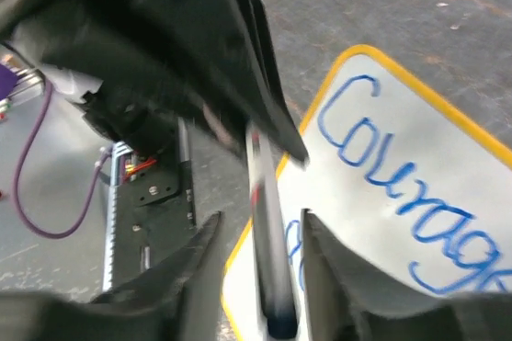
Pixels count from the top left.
Is the glossy whiteboard at pixel (x=437, y=203) found on the right side of the jaws from the camera's view? Yes.
Determine the axial distance between the fingertips and the glossy whiteboard at pixel (x=437, y=203). Something like 42 mm.
